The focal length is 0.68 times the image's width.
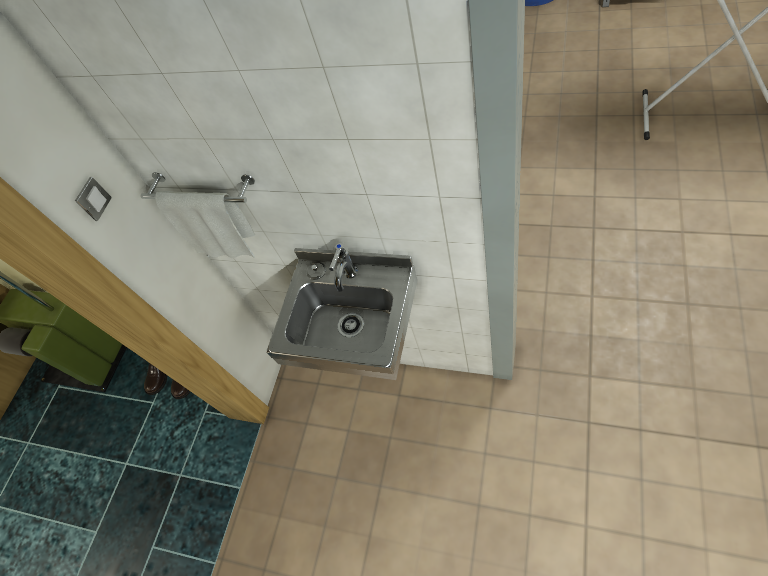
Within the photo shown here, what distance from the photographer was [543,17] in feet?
11.737

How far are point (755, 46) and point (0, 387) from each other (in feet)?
15.045

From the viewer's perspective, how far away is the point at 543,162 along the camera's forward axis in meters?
2.918

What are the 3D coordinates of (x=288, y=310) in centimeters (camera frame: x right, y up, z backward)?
(-30.5, -7.2, -167.9)

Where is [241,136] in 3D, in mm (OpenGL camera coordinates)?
(-361, 384, -1332)

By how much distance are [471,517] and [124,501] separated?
155.3cm

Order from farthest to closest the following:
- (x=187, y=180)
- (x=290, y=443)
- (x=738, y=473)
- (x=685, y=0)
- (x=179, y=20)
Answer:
1. (x=685, y=0)
2. (x=290, y=443)
3. (x=738, y=473)
4. (x=187, y=180)
5. (x=179, y=20)

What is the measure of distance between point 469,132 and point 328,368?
83.7cm

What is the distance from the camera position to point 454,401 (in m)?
2.315

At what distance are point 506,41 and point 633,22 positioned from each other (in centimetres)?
306.1

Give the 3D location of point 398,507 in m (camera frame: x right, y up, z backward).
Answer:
(0.059, -0.891, -2.133)

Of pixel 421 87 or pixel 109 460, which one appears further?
pixel 109 460

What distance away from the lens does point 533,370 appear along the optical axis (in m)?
2.316

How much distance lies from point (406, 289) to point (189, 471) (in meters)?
1.477

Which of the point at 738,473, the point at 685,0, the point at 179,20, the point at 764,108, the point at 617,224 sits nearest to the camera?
the point at 179,20

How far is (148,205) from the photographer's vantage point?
162.7 centimetres

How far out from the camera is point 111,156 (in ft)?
4.835

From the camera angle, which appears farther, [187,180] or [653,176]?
[653,176]

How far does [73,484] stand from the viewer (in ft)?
8.113

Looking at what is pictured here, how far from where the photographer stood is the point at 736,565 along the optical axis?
5.956ft

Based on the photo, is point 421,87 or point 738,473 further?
point 738,473

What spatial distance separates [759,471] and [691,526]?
0.337 metres

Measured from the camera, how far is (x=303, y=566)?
2.089 m
